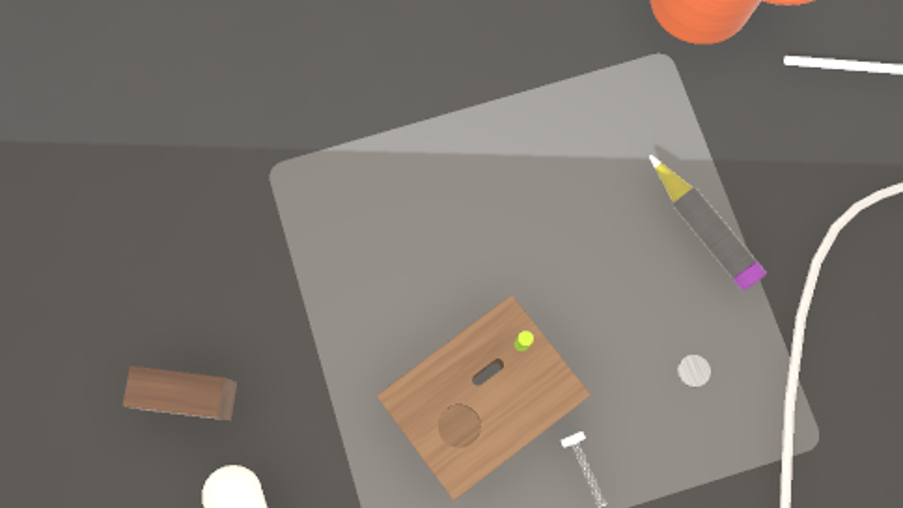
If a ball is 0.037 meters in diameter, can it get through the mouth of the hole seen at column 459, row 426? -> no
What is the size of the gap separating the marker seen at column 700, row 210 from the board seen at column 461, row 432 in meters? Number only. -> 0.118
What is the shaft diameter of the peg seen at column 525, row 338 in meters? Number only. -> 0.009
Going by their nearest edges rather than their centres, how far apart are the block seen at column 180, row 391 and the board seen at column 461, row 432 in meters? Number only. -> 0.088
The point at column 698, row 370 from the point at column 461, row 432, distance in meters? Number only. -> 0.152
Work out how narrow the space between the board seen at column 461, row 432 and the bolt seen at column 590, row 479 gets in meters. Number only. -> 0.011
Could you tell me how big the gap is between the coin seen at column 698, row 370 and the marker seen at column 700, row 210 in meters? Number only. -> 0.049
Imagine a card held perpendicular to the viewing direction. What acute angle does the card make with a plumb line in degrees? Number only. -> 74
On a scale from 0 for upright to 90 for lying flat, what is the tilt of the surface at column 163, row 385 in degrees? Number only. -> 90
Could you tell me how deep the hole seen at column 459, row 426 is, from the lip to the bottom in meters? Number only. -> 0.006
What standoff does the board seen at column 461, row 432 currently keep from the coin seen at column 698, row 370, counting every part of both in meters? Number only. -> 0.060
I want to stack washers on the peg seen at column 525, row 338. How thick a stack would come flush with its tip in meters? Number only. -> 0.022
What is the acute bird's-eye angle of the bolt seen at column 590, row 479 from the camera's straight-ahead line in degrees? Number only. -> 27
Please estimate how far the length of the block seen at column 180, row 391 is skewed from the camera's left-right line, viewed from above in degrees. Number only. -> 7
